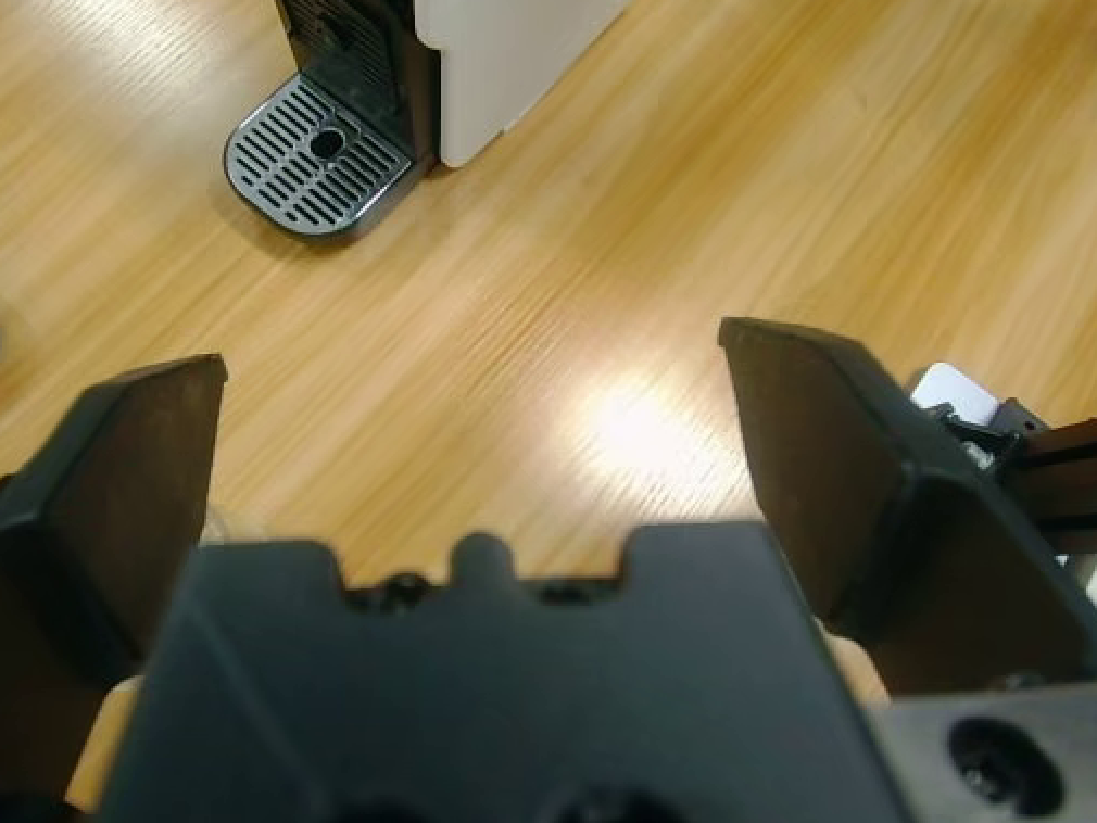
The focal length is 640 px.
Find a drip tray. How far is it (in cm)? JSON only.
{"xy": [307, 161], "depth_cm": 34.2}
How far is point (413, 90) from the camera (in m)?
0.294
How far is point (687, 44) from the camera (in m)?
0.405
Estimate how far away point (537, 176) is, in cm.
37.6
